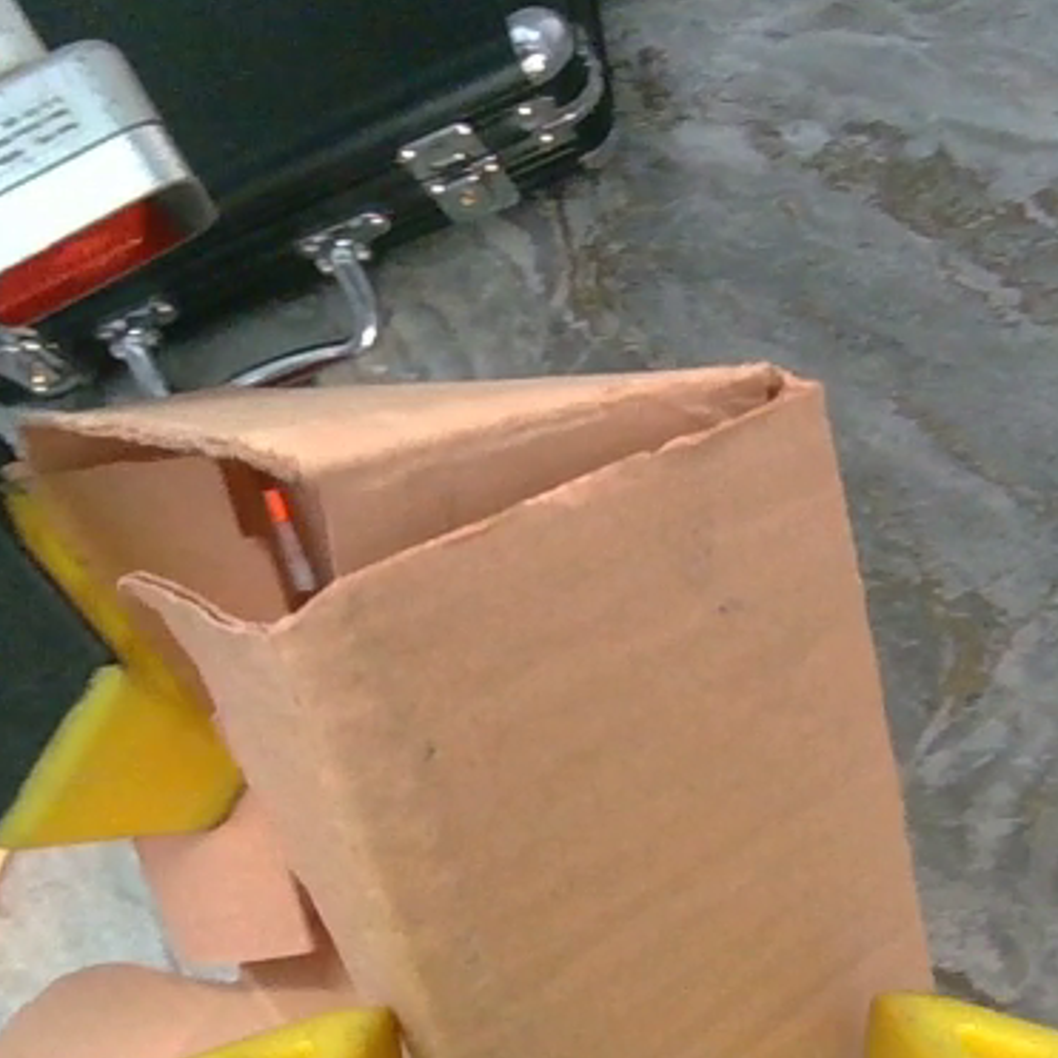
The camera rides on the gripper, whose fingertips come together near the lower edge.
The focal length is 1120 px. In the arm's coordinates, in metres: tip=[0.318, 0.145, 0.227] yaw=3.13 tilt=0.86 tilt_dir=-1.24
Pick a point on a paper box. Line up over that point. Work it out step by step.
Paper box: at (546, 657)
Where the gripper would land: (635, 1053)
Gap right in the picture ≈ 0.005 m (as if seen from straight overhead; perspective puts the point's pixel left of the landing spot)
Gap up in the picture ≈ 0.026 m
Picture right, in the arm's axes = (cos(yaw), sin(yaw)) = (cos(3.13), sin(3.13)) = (-1.000, 0.012)
Picture up, in the arm's axes = (-sin(yaw), cos(yaw)) = (-0.012, -1.000)
Move = gap right · picture right + gap up · picture up = 0.005 · (-1.000, 0.012) + 0.026 · (-0.012, -1.000) = (-0.005, -0.026) m
Goal = tip + move = (0.318, 0.145) + (-0.005, -0.026) = (0.313, 0.119) m
Length of the move = √((-0.005)² + (-0.026)²) = 0.026 m
Lined up already (within 0.02 m)? 0.026 ≥ 0.02, so no
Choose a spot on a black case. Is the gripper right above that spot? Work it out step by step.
Black case: at (349, 95)
Where the gripper would land: (635, 1053)
Gap right in the picture ≈ -0.145 m
Gap up in the picture ≈ 0.289 m
Picture right, in the arm's axes = (cos(yaw), sin(yaw)) = (cos(3.13), sin(3.13)) = (-1.000, 0.012)
Picture up, in the arm's axes = (-sin(yaw), cos(yaw)) = (-0.012, -1.000)
Move = gap right · picture right + gap up · picture up = -0.145 · (-1.000, 0.012) + 0.289 · (-0.012, -1.000) = (0.142, -0.291) m
Goal = tip + move = (0.318, 0.145) + (0.142, -0.291) = (0.460, -0.146) m
Length of the move = √(0.142² + (-0.291)²) = 0.324 m
Lined up (within 0.02 m)? 0.324 ≥ 0.02, so no
